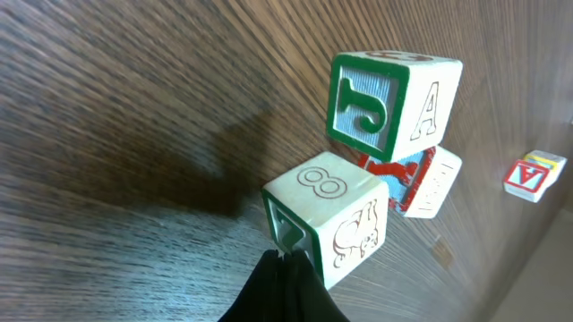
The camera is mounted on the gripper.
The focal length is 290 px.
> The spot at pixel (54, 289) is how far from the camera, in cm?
7.3 centimetres
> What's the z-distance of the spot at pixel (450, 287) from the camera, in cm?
35.0 centimetres
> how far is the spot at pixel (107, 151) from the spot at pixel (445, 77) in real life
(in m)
0.096 metres
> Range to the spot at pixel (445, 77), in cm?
8.8 centimetres
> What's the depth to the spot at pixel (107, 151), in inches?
2.7 inches
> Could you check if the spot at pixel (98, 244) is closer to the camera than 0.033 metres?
No
